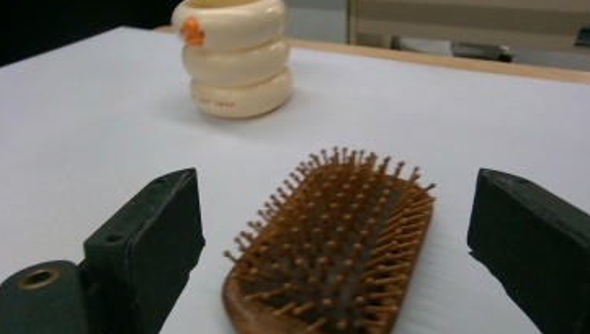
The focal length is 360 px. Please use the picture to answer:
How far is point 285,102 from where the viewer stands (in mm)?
362

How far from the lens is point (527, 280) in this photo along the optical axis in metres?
0.08

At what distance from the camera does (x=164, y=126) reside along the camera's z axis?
0.34m

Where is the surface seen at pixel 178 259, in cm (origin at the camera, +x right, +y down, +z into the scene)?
(-2.7, 2.2, 8.5)

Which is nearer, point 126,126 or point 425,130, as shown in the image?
point 425,130

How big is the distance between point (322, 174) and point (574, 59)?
1468mm

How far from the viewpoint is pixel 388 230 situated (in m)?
0.18

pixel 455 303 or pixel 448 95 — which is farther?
pixel 448 95

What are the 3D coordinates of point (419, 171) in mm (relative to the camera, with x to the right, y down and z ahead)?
(90, 3, 256)

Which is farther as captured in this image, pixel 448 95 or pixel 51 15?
pixel 51 15

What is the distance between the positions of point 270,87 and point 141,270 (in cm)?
27.8

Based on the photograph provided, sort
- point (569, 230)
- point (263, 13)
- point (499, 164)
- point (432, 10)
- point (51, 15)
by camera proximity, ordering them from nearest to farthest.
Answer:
1. point (569, 230)
2. point (499, 164)
3. point (263, 13)
4. point (51, 15)
5. point (432, 10)

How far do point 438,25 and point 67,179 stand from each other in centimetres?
140.9

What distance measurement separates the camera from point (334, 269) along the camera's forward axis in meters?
0.16

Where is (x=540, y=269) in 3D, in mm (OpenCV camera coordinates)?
(53, 22, 74)

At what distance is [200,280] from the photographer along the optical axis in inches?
7.74

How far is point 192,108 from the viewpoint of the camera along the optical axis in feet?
1.20

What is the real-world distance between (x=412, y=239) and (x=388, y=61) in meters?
0.31

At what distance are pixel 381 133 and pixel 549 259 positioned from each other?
9.34 inches

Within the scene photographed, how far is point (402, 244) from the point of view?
0.575 ft

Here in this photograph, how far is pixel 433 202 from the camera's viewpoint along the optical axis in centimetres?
23.0

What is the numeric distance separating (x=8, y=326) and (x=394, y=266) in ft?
0.47

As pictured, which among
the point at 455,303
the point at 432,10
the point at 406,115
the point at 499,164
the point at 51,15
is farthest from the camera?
the point at 432,10
